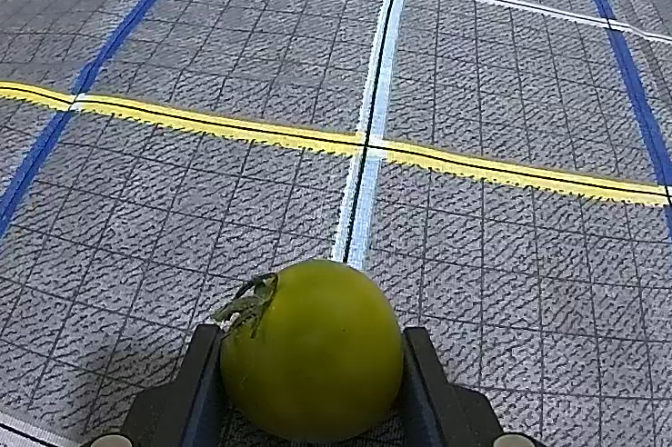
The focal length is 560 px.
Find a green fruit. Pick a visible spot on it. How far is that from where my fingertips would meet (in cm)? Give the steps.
Where the fingertips would meet: at (311, 353), depth ≈ 12.9 cm
Green fruit: at (314, 343), depth ≈ 9.7 cm
Forward = object depth - fingertip depth = 9.7 - 12.9 = -3.2 cm
Right of the fingertips ≈ 0.0 cm
Down from the fingertips ≈ -1.1 cm
Distance = √(forward² + right² + down²) = √((-3.2)² + 0.0² + (-1.1)²) = 3.4 cm
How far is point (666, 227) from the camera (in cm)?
15.1
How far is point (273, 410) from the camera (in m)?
0.099
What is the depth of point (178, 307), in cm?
13.5
